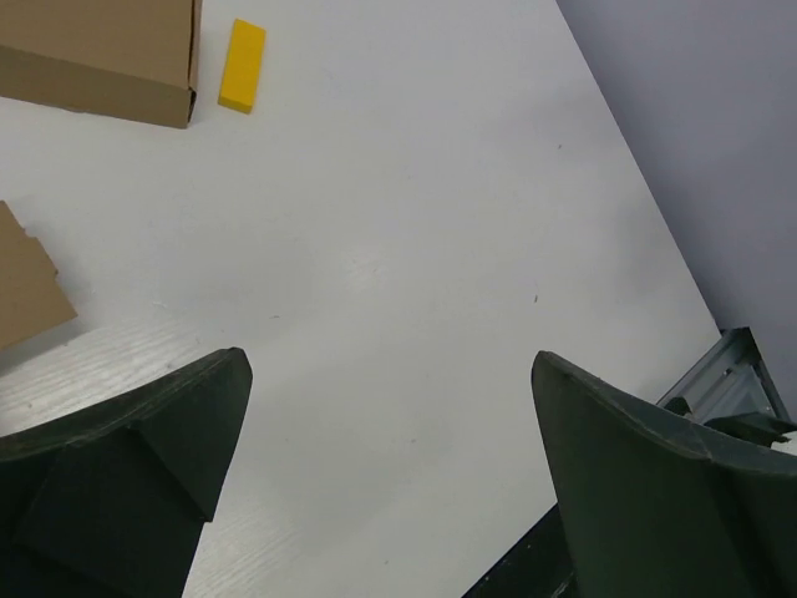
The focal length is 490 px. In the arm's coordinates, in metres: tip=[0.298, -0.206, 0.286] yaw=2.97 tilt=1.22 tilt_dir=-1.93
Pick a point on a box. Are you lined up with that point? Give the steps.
Box: pixel (120, 59)
Where the gripper would land, going straight down: (237, 410)
Gap right in the picture: about -0.119 m
Gap up in the picture: about 0.244 m
Picture right, in the arm's axes = (cos(yaw), sin(yaw)) = (cos(2.97), sin(2.97)) = (-0.985, 0.171)
Picture up, in the arm's axes = (-sin(yaw), cos(yaw)) = (-0.171, -0.985)
Move = gap right * picture right + gap up * picture up = -0.119 * (-0.985, 0.171) + 0.244 * (-0.171, -0.985) = (0.075, -0.261) m
Goal = tip + move = (0.298, -0.206) + (0.075, -0.261) = (0.373, -0.467) m
Length of the move = sqrt(0.075^2 + (-0.261)^2) = 0.272 m
Lined up (within 0.02 m)? 0.272 >= 0.02, so no
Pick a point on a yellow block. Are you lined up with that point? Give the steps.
Yellow block: pixel (244, 55)
Where the gripper would land, going straight down: (237, 410)
Gap right in the picture: about -0.031 m
Gap up in the picture: about 0.316 m
Picture right, in the arm's axes = (cos(yaw), sin(yaw)) = (cos(2.97), sin(2.97)) = (-0.985, 0.171)
Picture up, in the arm's axes = (-sin(yaw), cos(yaw)) = (-0.171, -0.985)
Move = gap right * picture right + gap up * picture up = -0.031 * (-0.985, 0.171) + 0.316 * (-0.171, -0.985) = (-0.024, -0.317) m
Goal = tip + move = (0.298, -0.206) + (-0.024, -0.317) = (0.274, -0.523) m
Length of the move = sqrt((-0.024)^2 + (-0.317)^2) = 0.318 m
Lined up (within 0.02 m)? 0.318 >= 0.02, so no
